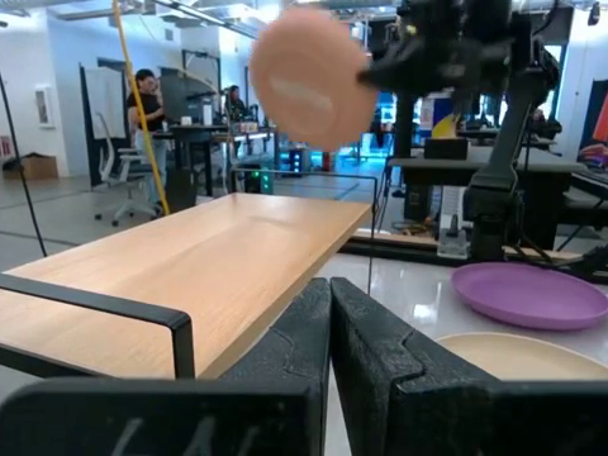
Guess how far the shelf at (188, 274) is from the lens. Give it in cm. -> It's roughly 29.3cm from the lens.
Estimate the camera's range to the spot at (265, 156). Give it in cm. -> Roughly 491.8cm from the viewpoint.
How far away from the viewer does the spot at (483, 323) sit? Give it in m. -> It's about 0.536m away.
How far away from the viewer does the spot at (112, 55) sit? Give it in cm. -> The spot at (112, 55) sits about 546.5cm away.
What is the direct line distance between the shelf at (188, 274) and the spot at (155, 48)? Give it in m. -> Approximately 5.489m.
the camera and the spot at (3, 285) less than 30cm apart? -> yes
